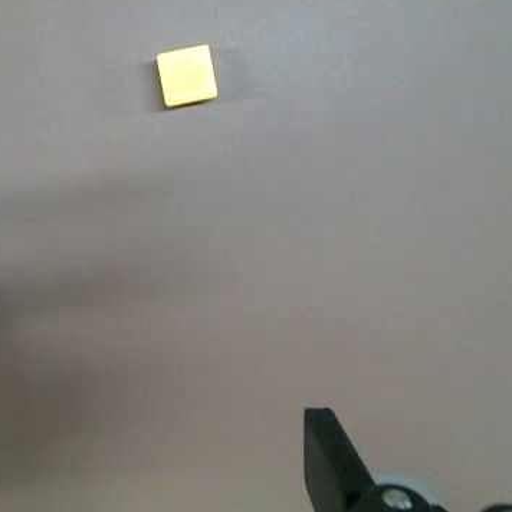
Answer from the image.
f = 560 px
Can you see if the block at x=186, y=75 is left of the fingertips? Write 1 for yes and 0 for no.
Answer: 0
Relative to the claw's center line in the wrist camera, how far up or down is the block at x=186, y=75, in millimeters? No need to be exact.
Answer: up by 150
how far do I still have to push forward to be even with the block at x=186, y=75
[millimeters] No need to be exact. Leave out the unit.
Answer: 380
